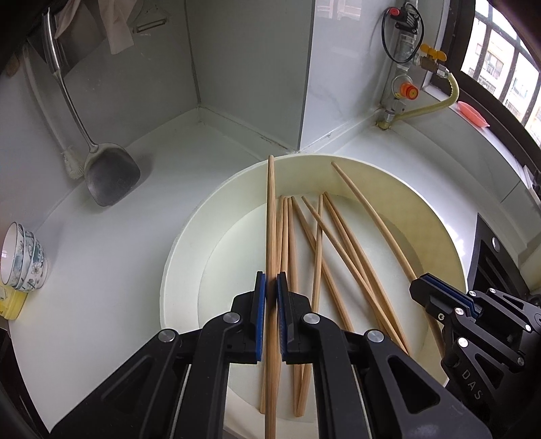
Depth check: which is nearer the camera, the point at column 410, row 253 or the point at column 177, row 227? The point at column 410, row 253
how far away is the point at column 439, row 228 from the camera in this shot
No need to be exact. Approximately 18 cm
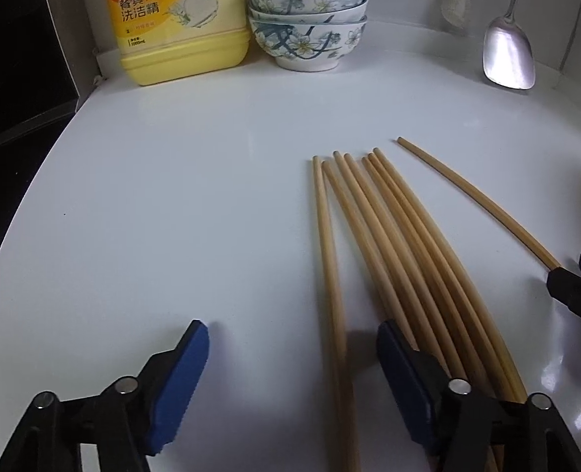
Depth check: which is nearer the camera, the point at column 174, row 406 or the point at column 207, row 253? The point at column 174, row 406
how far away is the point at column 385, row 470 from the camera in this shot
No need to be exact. Approximately 9 cm
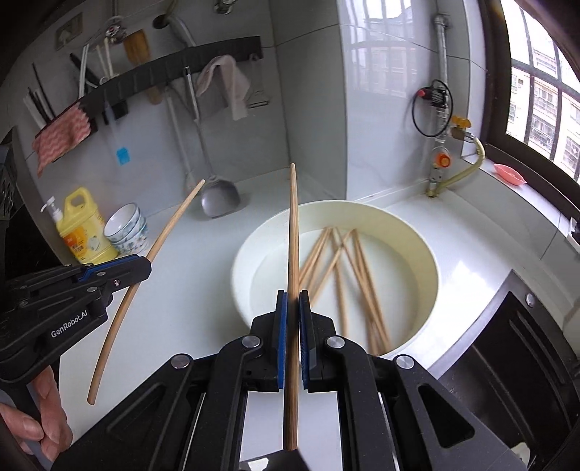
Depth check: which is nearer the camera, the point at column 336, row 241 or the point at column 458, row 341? The point at column 458, row 341
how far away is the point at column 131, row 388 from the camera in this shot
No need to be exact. Approximately 24 cm
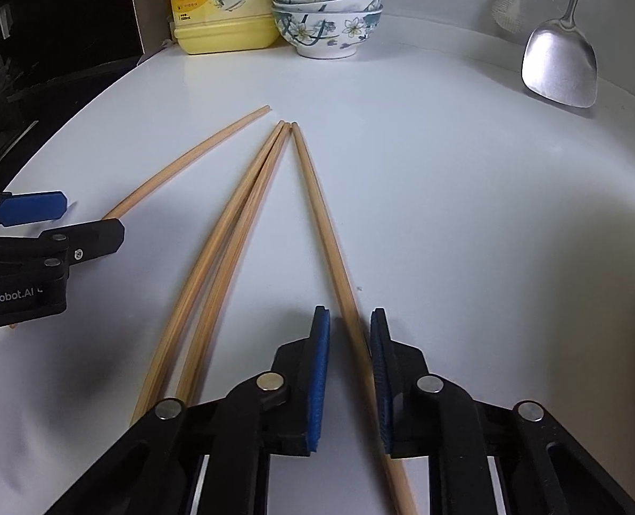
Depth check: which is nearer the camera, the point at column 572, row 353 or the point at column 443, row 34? The point at column 572, row 353
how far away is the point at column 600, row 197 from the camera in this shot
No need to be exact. Approximately 18 cm
